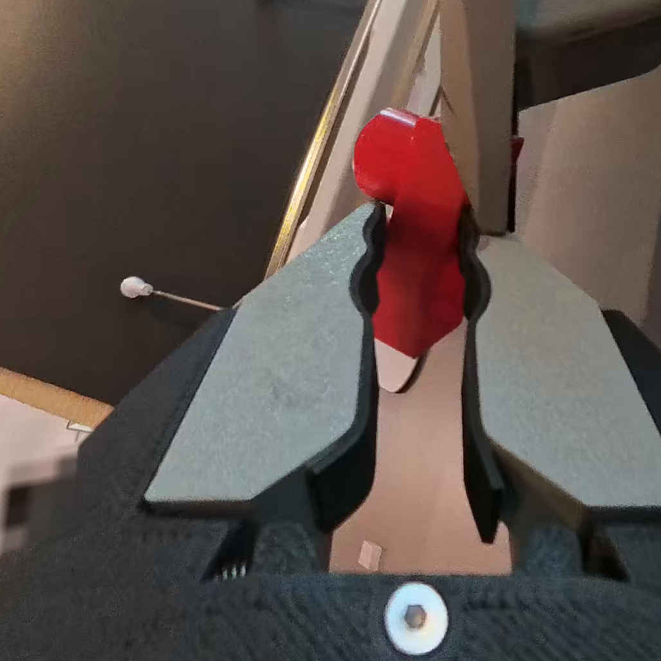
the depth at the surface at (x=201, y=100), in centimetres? 28.9 centimetres.
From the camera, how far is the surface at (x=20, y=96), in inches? 13.1 inches.
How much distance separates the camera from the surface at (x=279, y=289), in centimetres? 10.2 centimetres.
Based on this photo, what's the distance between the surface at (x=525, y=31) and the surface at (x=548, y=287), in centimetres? 5.3 centimetres.
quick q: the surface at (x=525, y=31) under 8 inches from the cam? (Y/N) Y.
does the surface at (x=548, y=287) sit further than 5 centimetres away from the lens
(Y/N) Y.
